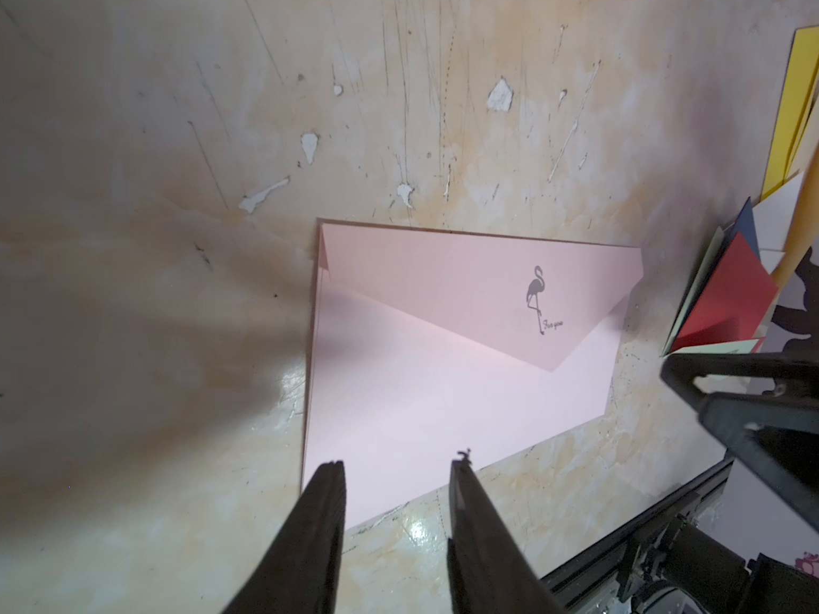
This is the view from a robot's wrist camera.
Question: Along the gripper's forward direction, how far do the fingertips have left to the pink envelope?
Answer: 68 millimetres along the approach axis.

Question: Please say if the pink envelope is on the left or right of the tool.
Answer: Looks like right.

